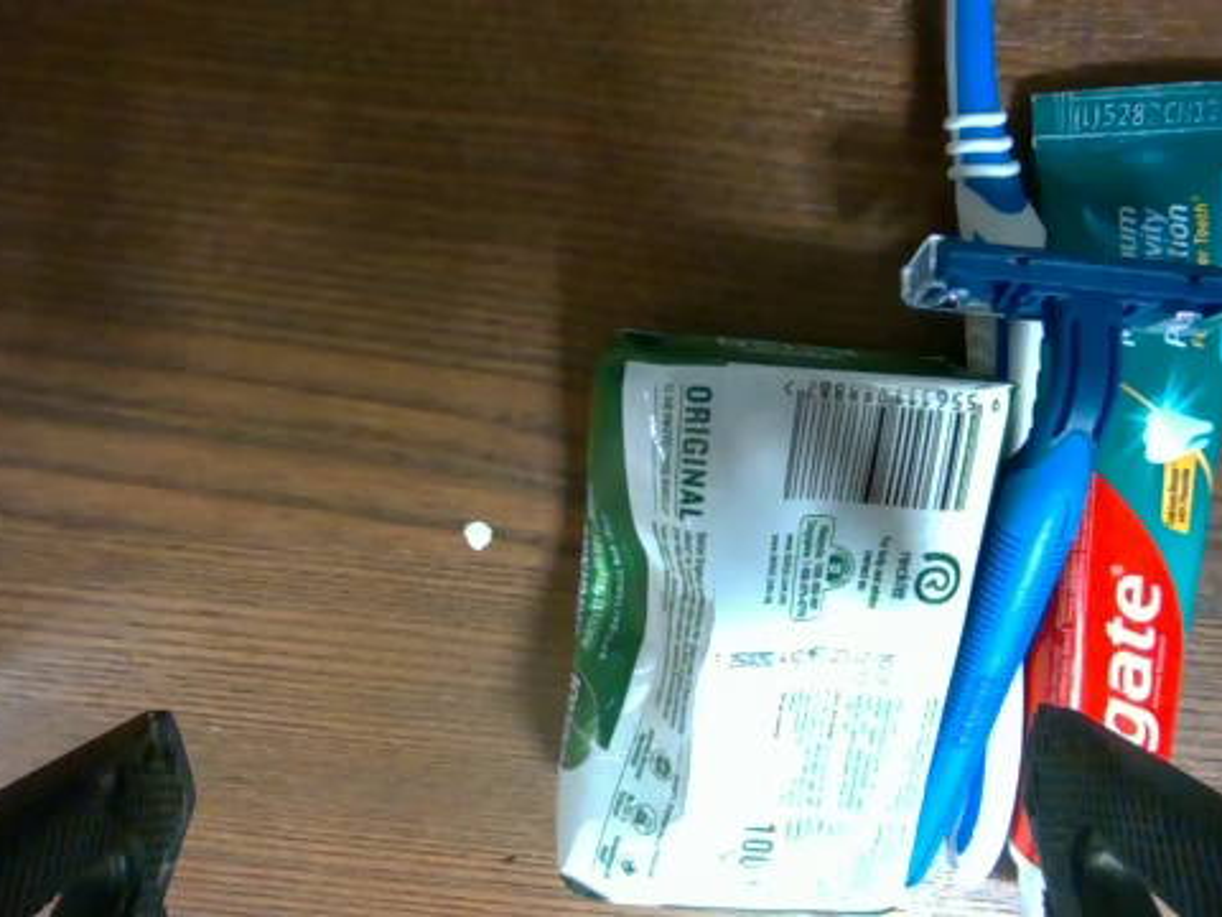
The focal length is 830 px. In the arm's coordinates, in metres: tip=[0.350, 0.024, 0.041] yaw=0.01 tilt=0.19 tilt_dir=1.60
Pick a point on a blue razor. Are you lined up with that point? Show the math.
Blue razor: pixel (1088, 296)
Where the gripper would land: (587, 626)
Gap right in the image ≈ 0.067 m
Gap up in the image ≈ 0.051 m
Image right, in the arm's axes = (cos(yaw), sin(yaw)) = (cos(0.01), sin(0.01)) = (1.000, 0.010)
Image up, in the arm's axes = (-sin(yaw), cos(yaw)) = (-0.010, 1.000)
Move = gap right * image right + gap up * image up = 0.067 * (1.000, 0.010) + 0.051 * (-0.010, 1.000) = (0.066, 0.052) m
Target = tip + move = (0.350, 0.024) + (0.066, 0.052) = (0.416, 0.076) m
Distance to move = sqrt(0.066^2 + 0.052^2) = 0.084 m
Lined up (within 0.02 m)? 0.084 >= 0.02, so no
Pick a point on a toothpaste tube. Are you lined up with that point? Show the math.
Toothpaste tube: pixel (1157, 154)
Where the gripper would land: (587, 626)
Gap right in the image ≈ 0.083 m
Gap up in the image ≈ 0.071 m
Image right, in the arm's axes = (cos(yaw), sin(yaw)) = (cos(0.01), sin(0.01)) = (1.000, 0.010)
Image up, in the arm's axes = (-sin(yaw), cos(yaw)) = (-0.010, 1.000)
Move = gap right * image right + gap up * image up = 0.083 * (1.000, 0.010) + 0.071 * (-0.010, 1.000) = (0.082, 0.072) m
Target = tip + move = (0.350, 0.024) + (0.082, 0.072) = (0.432, 0.096) m
Distance to move = sqrt(0.082^2 + 0.072^2) = 0.109 m
Lined up (within 0.02 m)? 0.109 >= 0.02, so no
